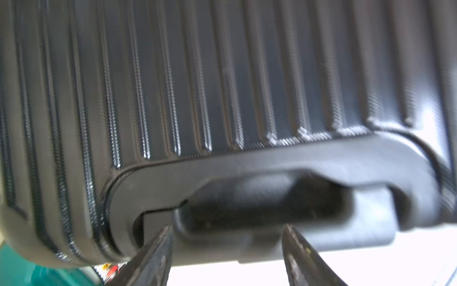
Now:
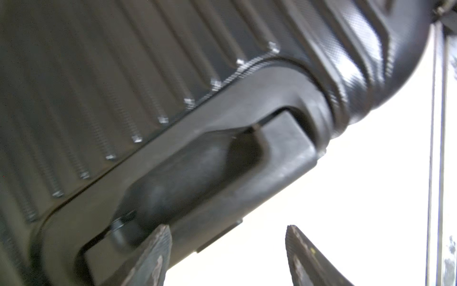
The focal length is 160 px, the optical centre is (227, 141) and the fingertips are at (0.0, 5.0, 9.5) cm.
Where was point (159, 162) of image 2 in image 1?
[247, 174]
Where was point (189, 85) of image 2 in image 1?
[311, 115]
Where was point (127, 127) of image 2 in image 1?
[235, 128]
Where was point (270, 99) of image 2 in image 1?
[381, 169]
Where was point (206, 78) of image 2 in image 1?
[331, 115]
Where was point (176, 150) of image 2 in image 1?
[267, 170]
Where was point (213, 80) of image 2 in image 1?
[337, 122]
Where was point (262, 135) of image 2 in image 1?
[352, 196]
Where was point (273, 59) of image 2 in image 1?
[407, 137]
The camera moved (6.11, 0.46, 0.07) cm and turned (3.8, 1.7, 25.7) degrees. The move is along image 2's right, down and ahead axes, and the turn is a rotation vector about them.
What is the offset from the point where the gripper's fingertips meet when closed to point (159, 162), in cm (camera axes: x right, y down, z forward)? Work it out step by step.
Match in image 1: (247, 174)
Lens distortion: small
With the camera's turn undone = (247, 174) rotated by (-3.8, -1.7, -25.7) degrees = (257, 174)
Disparity in x = 257 - 159 = 98 px
Pixels from centre = 257 - 227 = 30 px
Depth = (focal length * move right - pixels from centre * move ahead) / disparity = (160 * 6.11 - 30 * 0.07) / 98 = (977.6 - 2.1) / 98 = 975.5 / 98 = 10.0 cm
Right of the camera = (x - centre x) * depth / focal length = (159 - 227) * 10.0 / 160 = -4.2 cm
Down from the camera = (y - centre y) * depth / focal length = (162 - 141) * 10.0 / 160 = 1.3 cm
From the fingertips = (right, down, depth) - fingertips = (-4.2, 1.3, 10.0) - (0.0, 5.0, 9.5) = (-4.2, -3.7, 0.5) cm
Between the fingers? no
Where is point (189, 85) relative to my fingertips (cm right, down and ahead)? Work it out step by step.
Match in image 1: (311, 115)
Lens distortion: small
With the camera's turn undone = (311, 115) rotated by (-3.8, -1.7, -25.7) degrees = (287, 94)
Disparity in x = 287 - 189 = 98 px
Pixels from centre = 287 - 227 = 60 px
Depth = (focal length * move right - pixels from centre * move ahead) / disparity = (160 * 6.11 - 60 * 0.07) / 98 = (977.6 - 4.2) / 98 = 973.4 / 98 = 9.9 cm
Right of the camera ≈ -2.4 cm
Down from the camera ≈ -3.3 cm
From the fingertips = (right, down, depth) - fingertips = (-2.4, -3.3, 9.9) - (0.0, 5.0, 9.5) = (-2.4, -8.3, 0.4) cm
Between the fingers? no
